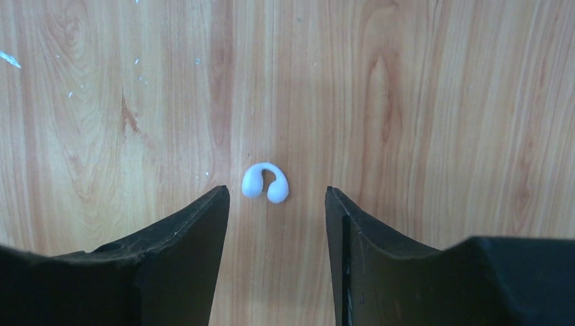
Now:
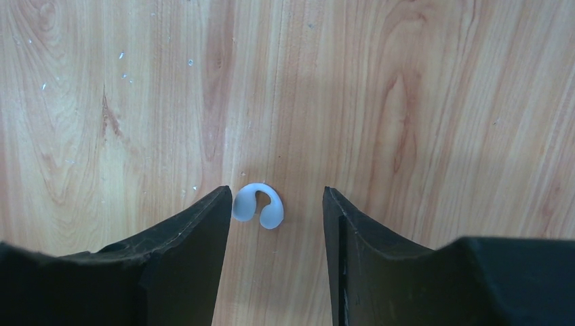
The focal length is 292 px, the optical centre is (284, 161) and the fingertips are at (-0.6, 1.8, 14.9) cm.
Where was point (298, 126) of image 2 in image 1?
[295, 109]
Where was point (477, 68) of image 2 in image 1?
[446, 43]
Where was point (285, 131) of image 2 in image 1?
[284, 114]
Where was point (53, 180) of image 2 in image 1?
[80, 179]
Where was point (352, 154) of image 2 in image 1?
[345, 129]
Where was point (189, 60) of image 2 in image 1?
[196, 59]
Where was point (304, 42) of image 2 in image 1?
[295, 34]
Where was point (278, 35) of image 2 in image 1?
[271, 31]
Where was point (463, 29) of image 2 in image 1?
[430, 9]
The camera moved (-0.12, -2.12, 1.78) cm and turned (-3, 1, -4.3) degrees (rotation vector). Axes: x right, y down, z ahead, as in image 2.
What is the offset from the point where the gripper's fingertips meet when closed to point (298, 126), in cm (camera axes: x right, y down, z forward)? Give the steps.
Match in image 1: (295, 109)
Lens distortion: small
With the camera's turn undone = (295, 109) rotated by (3, -1, 4.3) degrees = (294, 94)
Disparity in y = 94 - 126 = -32 px
Pixels from centre = 94 - 161 = -67 px
Depth = (focal length * move down - pixels from centre * move ahead) / disparity = (292 * (-2.12) - (-67) * 1.78) / (-32) = (-619.04 - (-119.26)) / (-32) = -499.78 / (-32) = 15.6 cm
Right of the camera = (x - centre x) * depth / focal length = (298 - 284) * 15.6 / 292 = 0.7 cm
Down from the camera = (y - centre y) * depth / focal length = (126 - 161) * 15.6 / 292 = -1.9 cm
Offset = (right, down, depth) - fingertips = (0.7, -1.9, 15.6) - (-0.6, 1.8, 14.9) = (1.3, -3.7, 0.7) cm
If I closed now, would that point be between the fingertips? no
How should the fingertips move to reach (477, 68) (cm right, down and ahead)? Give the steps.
Match in image 1: (446, 43)
Lens distortion: small
With the camera's turn undone = (446, 43) rotated by (3, -1, 4.3) degrees = (452, 39)
Disparity in y = 39 - 68 = -29 px
Pixels from centre = 39 - 161 = -122 px
Depth = (focal length * move down - pixels from centre * move ahead) / disparity = (292 * (-2.12) - (-122) * 1.78) / (-29) = (-619.04 - (-217.16)) / (-29) = -401.88 / (-29) = 13.9 cm
Right of the camera = (x - centre x) * depth / focal length = (477 - 284) * 13.9 / 292 = 9.2 cm
Down from the camera = (y - centre y) * depth / focal length = (68 - 161) * 13.9 / 292 = -4.4 cm
Offset = (right, down, depth) - fingertips = (9.2, -4.4, 13.9) - (-0.6, 1.8, 14.9) = (9.8, -6.2, -1.0) cm
If I closed now, would that point be between the fingertips? no
